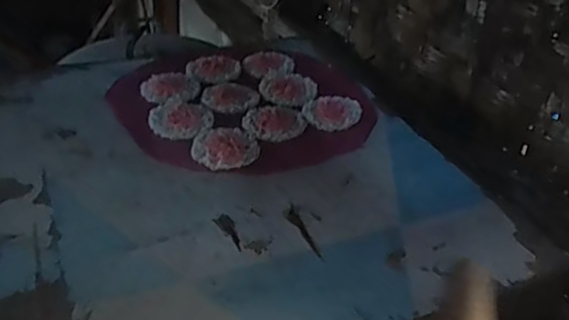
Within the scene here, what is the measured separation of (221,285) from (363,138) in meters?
0.298

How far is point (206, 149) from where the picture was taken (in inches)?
26.76

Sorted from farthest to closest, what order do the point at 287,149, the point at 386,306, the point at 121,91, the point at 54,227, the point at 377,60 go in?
1. the point at 377,60
2. the point at 121,91
3. the point at 287,149
4. the point at 54,227
5. the point at 386,306

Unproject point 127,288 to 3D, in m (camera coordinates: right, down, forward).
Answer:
(-0.136, 0.111, 0.508)

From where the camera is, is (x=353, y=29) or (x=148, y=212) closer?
(x=148, y=212)

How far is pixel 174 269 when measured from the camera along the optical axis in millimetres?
536

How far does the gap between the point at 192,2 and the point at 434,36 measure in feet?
3.325

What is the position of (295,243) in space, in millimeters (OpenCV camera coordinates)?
(11, 81, 574)

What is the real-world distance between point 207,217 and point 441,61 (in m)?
0.546

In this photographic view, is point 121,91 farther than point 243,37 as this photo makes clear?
No

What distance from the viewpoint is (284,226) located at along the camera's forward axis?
0.590 meters

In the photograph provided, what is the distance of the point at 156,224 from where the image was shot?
0.573 m

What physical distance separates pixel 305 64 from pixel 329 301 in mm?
441

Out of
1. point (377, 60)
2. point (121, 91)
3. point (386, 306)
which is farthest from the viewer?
point (377, 60)

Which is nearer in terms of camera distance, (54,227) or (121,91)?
(54,227)

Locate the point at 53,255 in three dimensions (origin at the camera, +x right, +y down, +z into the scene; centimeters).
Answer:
(-21.0, 8.6, 53.5)

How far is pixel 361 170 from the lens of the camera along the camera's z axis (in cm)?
67.8

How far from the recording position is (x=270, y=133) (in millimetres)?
728

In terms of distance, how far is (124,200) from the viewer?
598mm

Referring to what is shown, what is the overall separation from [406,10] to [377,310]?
65.4 cm

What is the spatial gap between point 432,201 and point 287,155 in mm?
177

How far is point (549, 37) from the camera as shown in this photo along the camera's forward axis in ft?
2.501

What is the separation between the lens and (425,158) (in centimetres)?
69.7
